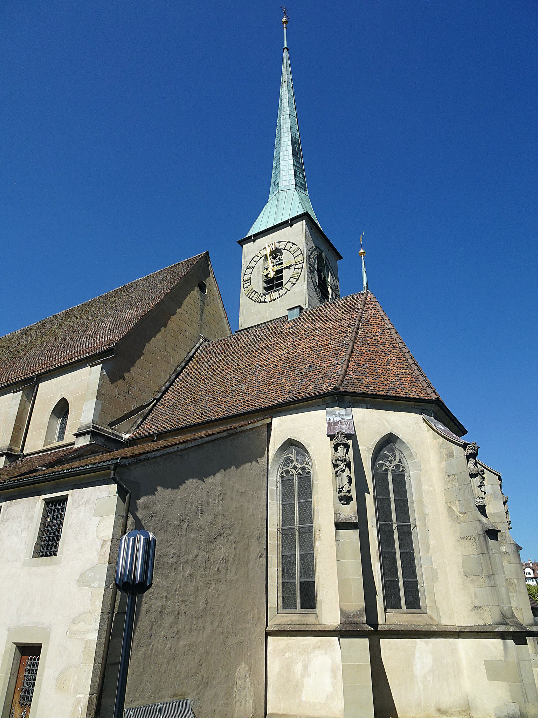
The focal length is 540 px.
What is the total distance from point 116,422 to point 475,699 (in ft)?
33.8

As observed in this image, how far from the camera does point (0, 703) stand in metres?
8.52

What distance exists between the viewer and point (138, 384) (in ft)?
52.1

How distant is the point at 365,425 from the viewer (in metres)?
11.7

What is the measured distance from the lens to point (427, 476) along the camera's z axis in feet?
37.7

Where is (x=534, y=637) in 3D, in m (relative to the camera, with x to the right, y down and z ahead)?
(4.70, 4.93, 9.58)

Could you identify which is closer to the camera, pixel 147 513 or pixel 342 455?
pixel 147 513

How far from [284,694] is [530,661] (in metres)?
4.42

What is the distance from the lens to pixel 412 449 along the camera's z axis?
11.7m

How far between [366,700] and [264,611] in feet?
8.55

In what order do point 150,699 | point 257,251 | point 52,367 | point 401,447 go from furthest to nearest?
1. point 257,251
2. point 52,367
3. point 401,447
4. point 150,699

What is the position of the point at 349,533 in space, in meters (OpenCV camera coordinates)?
(1.49, 3.25, 10.09)

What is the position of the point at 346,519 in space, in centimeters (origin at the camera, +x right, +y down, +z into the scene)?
(146, 301, 1014)

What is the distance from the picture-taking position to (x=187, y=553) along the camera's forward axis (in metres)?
9.48

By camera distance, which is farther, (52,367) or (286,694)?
(52,367)

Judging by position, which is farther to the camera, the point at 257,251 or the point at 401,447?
the point at 257,251

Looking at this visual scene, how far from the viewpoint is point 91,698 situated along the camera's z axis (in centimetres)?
749

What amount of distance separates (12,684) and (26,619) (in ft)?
3.02

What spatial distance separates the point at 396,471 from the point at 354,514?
187 centimetres

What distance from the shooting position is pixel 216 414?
13422 millimetres

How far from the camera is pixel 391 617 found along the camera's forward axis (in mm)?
10133

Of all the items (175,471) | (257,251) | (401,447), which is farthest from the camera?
(257,251)

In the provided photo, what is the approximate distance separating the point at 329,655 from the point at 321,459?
12.1 feet
